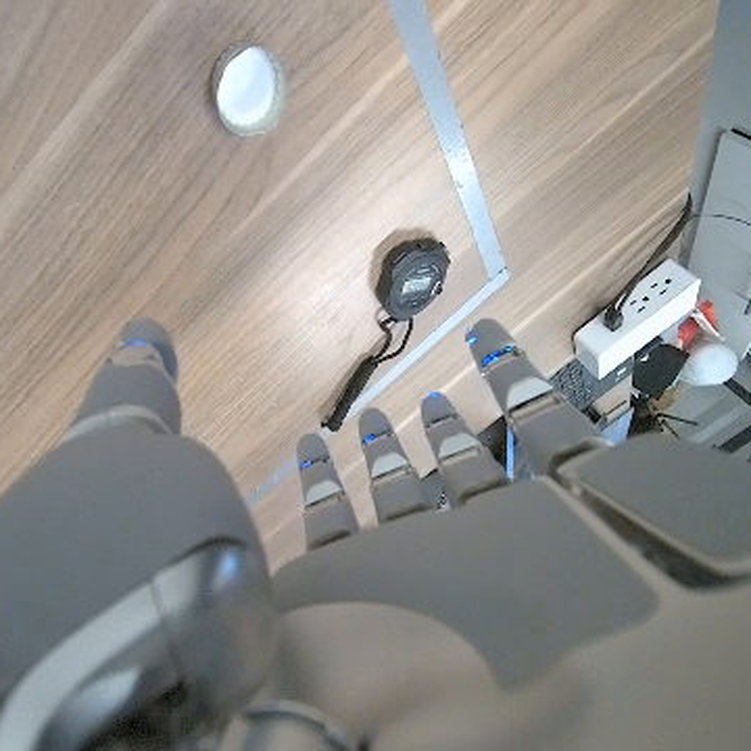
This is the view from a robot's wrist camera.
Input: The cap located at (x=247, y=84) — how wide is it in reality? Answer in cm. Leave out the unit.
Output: 3.8
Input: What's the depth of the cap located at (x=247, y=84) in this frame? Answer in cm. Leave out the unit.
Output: 24.7
